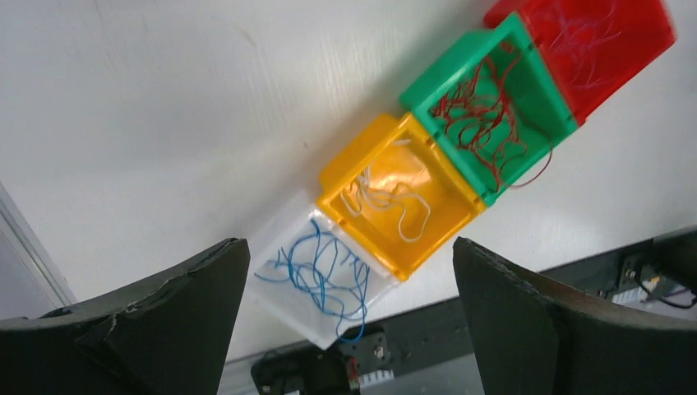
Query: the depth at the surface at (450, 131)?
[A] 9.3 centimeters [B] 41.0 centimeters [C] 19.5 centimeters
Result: [B]
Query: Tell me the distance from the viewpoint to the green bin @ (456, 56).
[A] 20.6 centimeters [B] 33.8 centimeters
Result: [B]
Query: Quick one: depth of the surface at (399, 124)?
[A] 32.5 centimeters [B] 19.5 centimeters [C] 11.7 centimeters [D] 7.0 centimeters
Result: [A]
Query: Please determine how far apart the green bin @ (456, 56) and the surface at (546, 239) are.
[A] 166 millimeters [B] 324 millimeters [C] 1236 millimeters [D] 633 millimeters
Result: [B]
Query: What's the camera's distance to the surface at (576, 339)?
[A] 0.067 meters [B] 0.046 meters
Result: [A]
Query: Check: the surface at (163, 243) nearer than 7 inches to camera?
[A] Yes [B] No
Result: [B]
